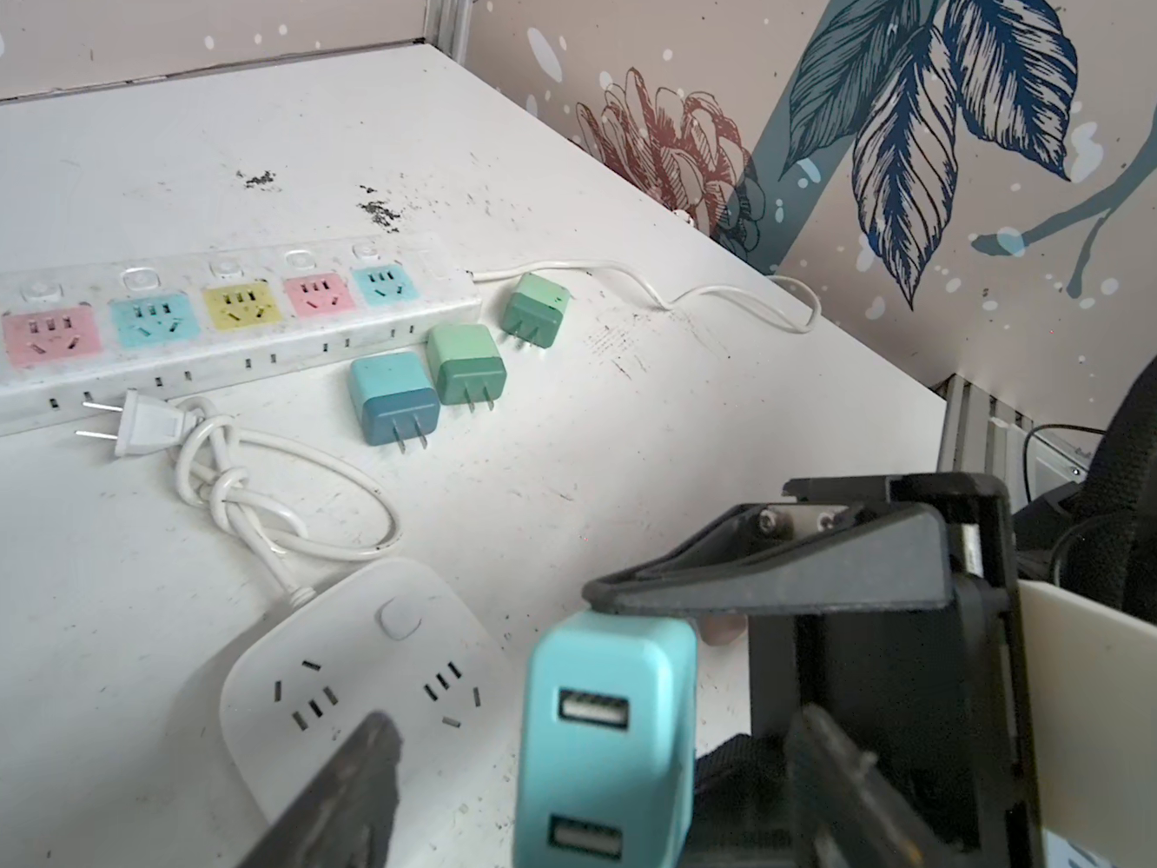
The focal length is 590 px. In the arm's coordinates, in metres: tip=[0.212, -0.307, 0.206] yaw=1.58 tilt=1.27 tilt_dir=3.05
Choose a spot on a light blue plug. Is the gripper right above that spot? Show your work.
Light blue plug: at (604, 810)
Going straight down, the gripper lands at: (583, 742)
Error right in the image ≈ 0.005 m
Error up in the image ≈ -0.007 m
Image right, in the arm's axes = (cos(yaw), sin(yaw)) = (cos(1.58), sin(1.58)) = (-0.009, 1.000)
Image up, in the arm's axes = (-sin(yaw), cos(yaw)) = (-1.000, -0.009)
Move = error right × image right + error up × image up = 0.005 × (-0.009, 1.000) + (-0.007) × (-1.000, -0.009) = (0.007, 0.005) m
Goal = tip + move = (0.212, -0.307) + (0.007, 0.005) = (0.219, -0.302) m
Length of the move = √(0.007² + 0.005²) = 0.009 m
Lined up (within 0.02 m)? 0.009 < 0.02, so yes
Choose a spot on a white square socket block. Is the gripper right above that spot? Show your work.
White square socket block: at (383, 646)
Going straight down, the gripper lands at: (583, 742)
Error right in the image ≈ -0.037 m
Error up in the image ≈ 0.078 m
Image right, in the arm's axes = (cos(yaw), sin(yaw)) = (cos(1.58), sin(1.58)) = (-0.009, 1.000)
Image up, in the arm's axes = (-sin(yaw), cos(yaw)) = (-1.000, -0.009)
Move = error right × image right + error up × image up = -0.037 × (-0.009, 1.000) + 0.078 × (-1.000, -0.009) = (-0.078, -0.038) m
Goal = tip + move = (0.212, -0.307) + (-0.078, -0.038) = (0.134, -0.345) m
Length of the move = √((-0.078)² + (-0.038)²) = 0.087 m
Lined up (within 0.02 m)? 0.087 ≥ 0.02, so no
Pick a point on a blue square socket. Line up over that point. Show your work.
Blue square socket: at (395, 400)
Going straight down, the gripper lands at: (583, 742)
Error right in the image ≈ -0.061 m
Error up in the image ≈ 0.209 m
Image right, in the arm's axes = (cos(yaw), sin(yaw)) = (cos(1.58), sin(1.58)) = (-0.009, 1.000)
Image up, in the arm's axes = (-sin(yaw), cos(yaw)) = (-1.000, -0.009)
Move = error right × image right + error up × image up = -0.061 × (-0.009, 1.000) + 0.209 × (-1.000, -0.009) = (-0.208, -0.063) m
Goal = tip + move = (0.212, -0.307) + (-0.208, -0.063) = (0.004, -0.370) m
Length of the move = √((-0.208)² + (-0.063)²) = 0.217 m
Already lined up (within 0.02 m)? 0.217 ≥ 0.02, so no
